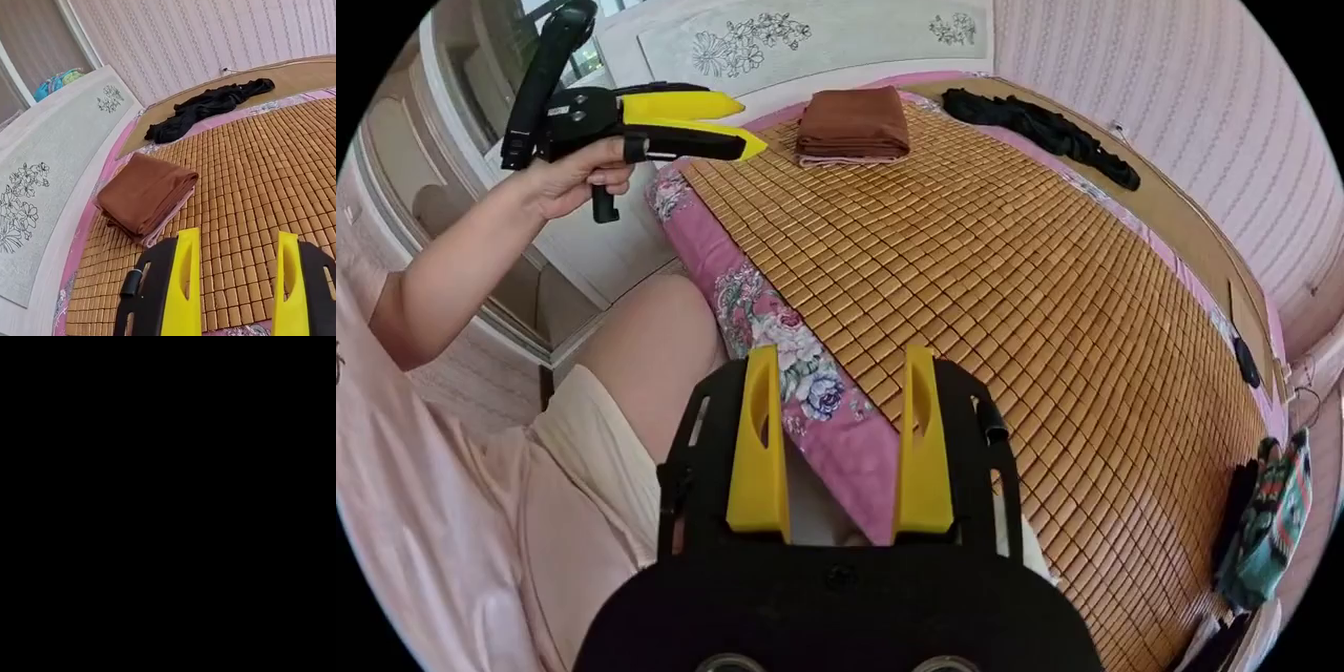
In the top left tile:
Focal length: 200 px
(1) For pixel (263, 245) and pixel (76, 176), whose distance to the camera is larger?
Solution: pixel (76, 176)
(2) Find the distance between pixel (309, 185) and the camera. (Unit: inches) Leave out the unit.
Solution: 17
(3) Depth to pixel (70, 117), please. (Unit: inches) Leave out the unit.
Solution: 44
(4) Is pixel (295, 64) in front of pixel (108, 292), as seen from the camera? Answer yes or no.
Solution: no
